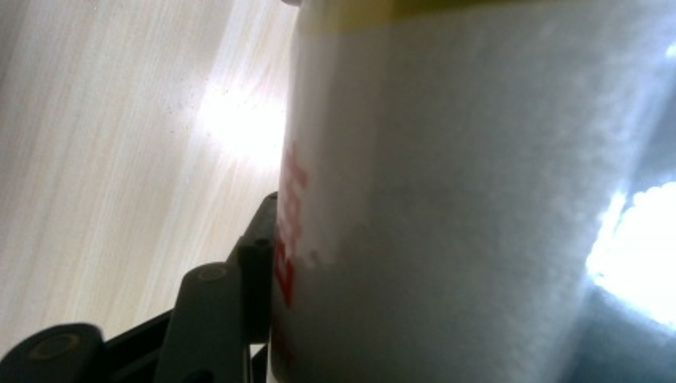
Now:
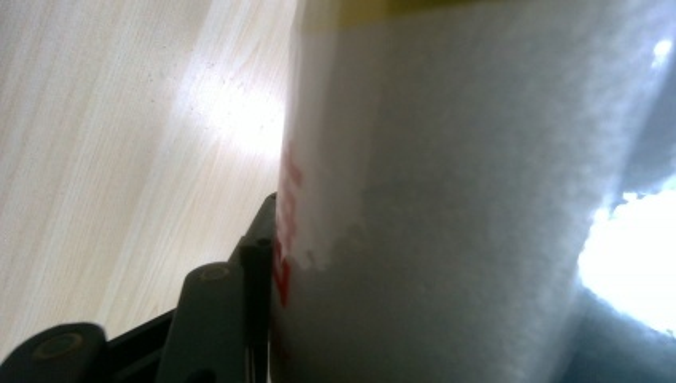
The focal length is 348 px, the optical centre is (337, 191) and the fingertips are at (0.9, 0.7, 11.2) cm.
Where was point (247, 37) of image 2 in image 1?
[258, 61]
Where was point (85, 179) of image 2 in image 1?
[111, 213]
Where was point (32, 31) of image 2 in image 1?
[62, 79]
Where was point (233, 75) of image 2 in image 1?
[246, 99]
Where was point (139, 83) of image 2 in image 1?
[159, 116]
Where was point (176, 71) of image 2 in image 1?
[193, 100]
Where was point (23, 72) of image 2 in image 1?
[54, 119]
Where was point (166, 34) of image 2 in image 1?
[183, 66]
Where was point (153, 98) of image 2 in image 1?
[173, 128]
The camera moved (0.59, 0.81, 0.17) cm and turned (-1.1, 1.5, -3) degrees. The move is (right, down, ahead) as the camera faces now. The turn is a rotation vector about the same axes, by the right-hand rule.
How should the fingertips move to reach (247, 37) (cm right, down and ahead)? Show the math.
Match in image 1: (258, 61)
Lens distortion: small
Corrected for the turn = (258, 61) rotated by (1.1, -1.5, 3) degrees = (255, 48)
Disparity in y = 48 − 37 = 11 px
Pixels from centre = 48 − 191 = -143 px
Depth = (focal length × move down − pixels from centre × move ahead) / disparity = (348 × 0.81 − (-143) × 0.17) / 11 = (281.88 − (-24.31)) / 11 = 306.19 / 11 = 27.8 cm
Right of the camera = (x − centre x) × depth / focal length = (247 − 337) × 27.8 / 348 = -7.2 cm
Down from the camera = (y − centre y) × depth / focal length = (37 − 191) × 27.8 / 348 = -12.3 cm
From the fingertips = (right, down, depth) − fingertips = (-7.2, -12.3, 27.8) − (0.9, 0.7, 11.2) = (-8.1, -13.0, 16.6) cm
Between the fingers? no
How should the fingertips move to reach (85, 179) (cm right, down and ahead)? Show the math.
Match in image 1: (111, 213)
Lens distortion: small
Corrected for the turn = (111, 213) rotated by (1.1, -1.5, 3) degrees = (97, 194)
Disparity in y = 194 − 179 = 15 px
Pixels from centre = 194 − 191 = 3 px
Depth = (focal length × move down − pixels from centre × move ahead) / disparity = (348 × 0.81 − 3 × 0.17) / 15 = (281.88 − 0.51) / 15 = 281.37 / 15 = 18.8 cm
Right of the camera ≈ -13.8 cm
Down from the camera ≈ -0.6 cm
From the fingertips = (right, down, depth) − fingertips = (-13.8, -0.6, 18.8) − (0.9, 0.7, 11.2) = (-14.7, -1.3, 7.6) cm
Between the fingers? no
